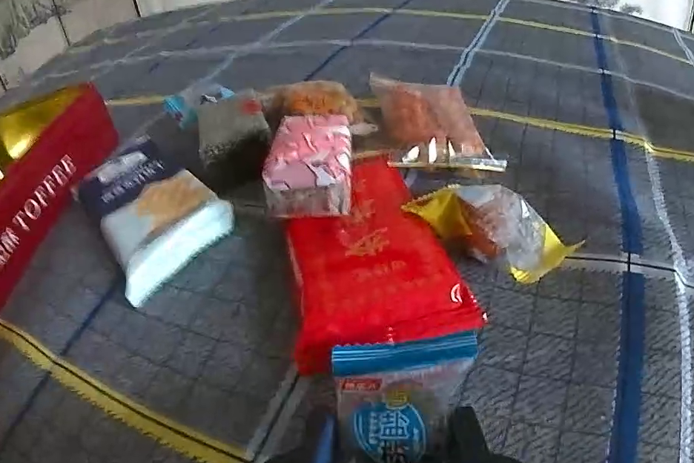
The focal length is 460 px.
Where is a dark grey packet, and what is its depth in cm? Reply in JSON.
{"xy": [229, 130], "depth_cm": 20.5}
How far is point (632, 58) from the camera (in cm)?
31.4
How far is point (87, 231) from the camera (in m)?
0.21
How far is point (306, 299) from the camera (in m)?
0.15
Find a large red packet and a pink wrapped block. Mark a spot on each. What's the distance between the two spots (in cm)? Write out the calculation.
Large red packet: pixel (370, 260), depth ≈ 15.6 cm
Pink wrapped block: pixel (307, 164), depth ≈ 16.3 cm
Difference across the image ≈ 4.4 cm
Depth difference = 16.3 − 15.6 = 0.7 cm
Straight-line distance = √(difference across the image² + depth difference²) = √(4.4² + 0.7²) = 4.5 cm
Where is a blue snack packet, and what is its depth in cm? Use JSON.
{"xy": [396, 424], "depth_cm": 11.1}
